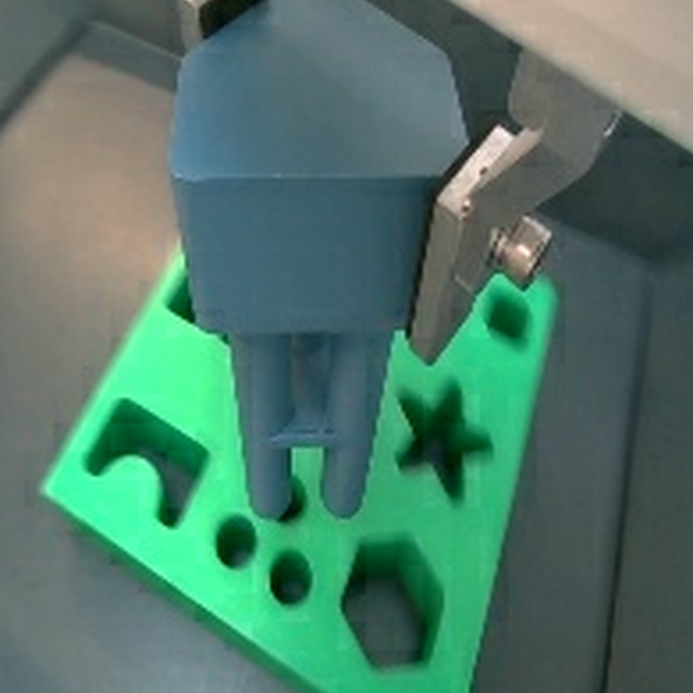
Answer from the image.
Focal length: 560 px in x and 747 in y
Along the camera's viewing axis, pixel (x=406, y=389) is 0.33 metres out.
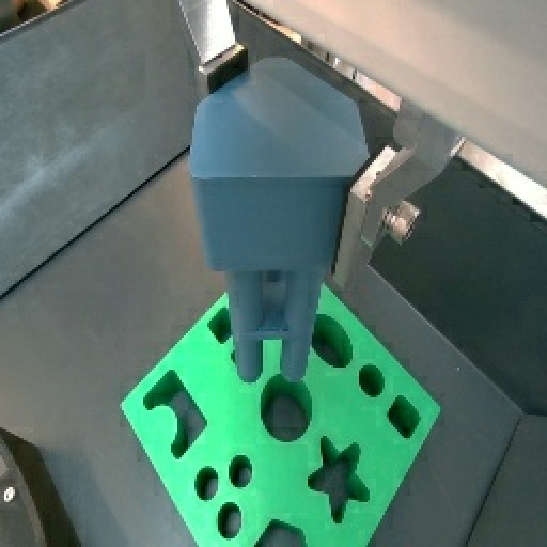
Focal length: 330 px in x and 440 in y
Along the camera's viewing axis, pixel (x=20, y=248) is 0.44 metres out.
